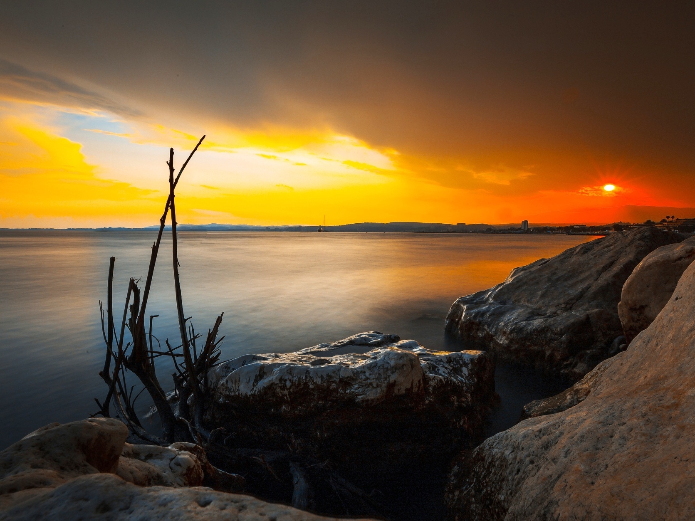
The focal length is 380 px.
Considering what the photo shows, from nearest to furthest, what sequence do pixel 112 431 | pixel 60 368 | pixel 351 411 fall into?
pixel 112 431
pixel 351 411
pixel 60 368

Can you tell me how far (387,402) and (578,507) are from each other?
93.0 inches

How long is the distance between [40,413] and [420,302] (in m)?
12.0

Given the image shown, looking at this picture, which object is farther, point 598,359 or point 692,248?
point 598,359

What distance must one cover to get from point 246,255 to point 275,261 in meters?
9.43

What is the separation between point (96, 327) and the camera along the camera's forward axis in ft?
36.1

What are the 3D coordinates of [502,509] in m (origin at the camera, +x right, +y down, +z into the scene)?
(1.07, 1.74, 2.69)

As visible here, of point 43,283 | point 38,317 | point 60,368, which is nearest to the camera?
point 60,368

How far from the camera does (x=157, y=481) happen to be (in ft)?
7.64

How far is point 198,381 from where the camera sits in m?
4.67

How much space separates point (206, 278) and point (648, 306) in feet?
69.7

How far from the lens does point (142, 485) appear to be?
7.28 ft

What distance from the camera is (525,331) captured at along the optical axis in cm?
712

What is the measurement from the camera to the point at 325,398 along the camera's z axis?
4237 mm

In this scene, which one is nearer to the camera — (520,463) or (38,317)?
(520,463)

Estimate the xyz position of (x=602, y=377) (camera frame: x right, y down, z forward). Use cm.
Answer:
(239, 111, 368)

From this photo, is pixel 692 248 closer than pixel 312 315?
Yes

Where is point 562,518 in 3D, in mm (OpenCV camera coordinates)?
(1150, 1390, 2088)

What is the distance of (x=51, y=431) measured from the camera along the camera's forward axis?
2137mm

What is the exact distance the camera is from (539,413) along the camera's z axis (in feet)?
13.7

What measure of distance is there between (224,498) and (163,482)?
963 millimetres

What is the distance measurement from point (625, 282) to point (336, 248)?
5118 centimetres

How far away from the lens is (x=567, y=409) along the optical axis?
3222 millimetres
